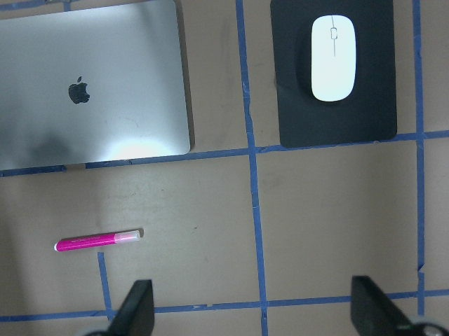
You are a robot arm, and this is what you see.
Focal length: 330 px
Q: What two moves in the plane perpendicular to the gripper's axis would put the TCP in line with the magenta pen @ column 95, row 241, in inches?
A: You'd move 8.4 inches left and 3.6 inches down.
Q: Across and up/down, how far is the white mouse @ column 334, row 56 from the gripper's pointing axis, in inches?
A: It's 5.1 inches right and 6.9 inches up.
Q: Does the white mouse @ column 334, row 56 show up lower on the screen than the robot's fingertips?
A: No.
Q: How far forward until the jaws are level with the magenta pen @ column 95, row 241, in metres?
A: 0.331 metres.
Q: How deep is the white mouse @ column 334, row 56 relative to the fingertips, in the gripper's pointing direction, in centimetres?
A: The white mouse @ column 334, row 56: 29.2 centimetres.
